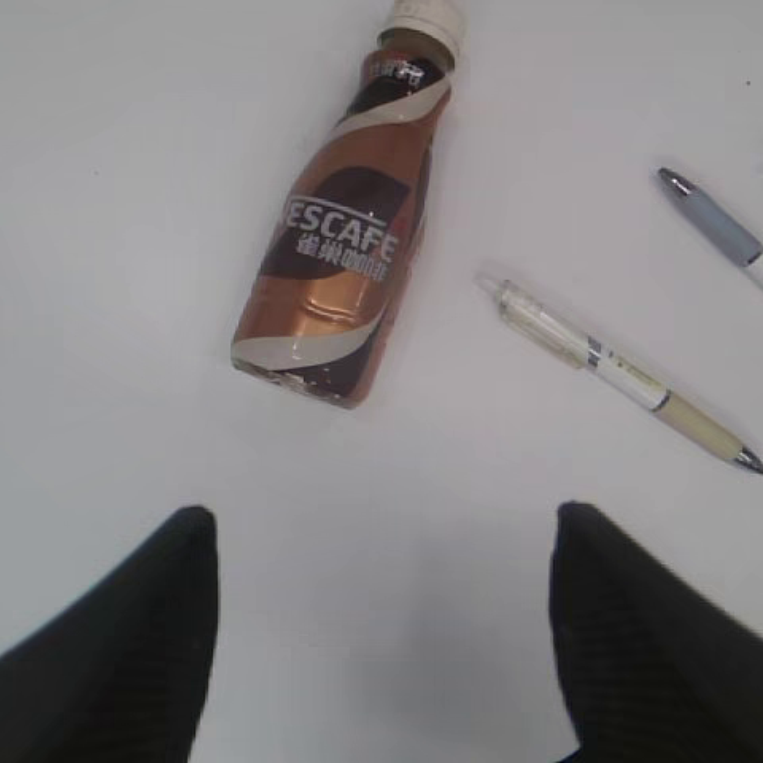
Give the sideways, vertical and forward/back distances from the fingertips to the bottle cap near <444, 24>. (Unit: meters) Digits only. Count left and down and forward as positive.
-0.03, -0.08, 0.24
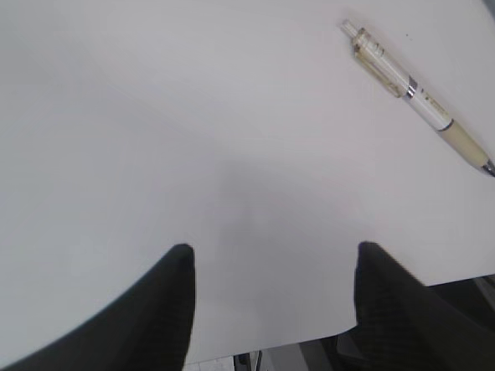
Give the sideways, vertical and forward/back distances from the fingertips to the beige-grip pen near <373, 56>. (Unit: meters) Digits only. Count left and down and forward as positive.
-0.06, -0.04, 0.16
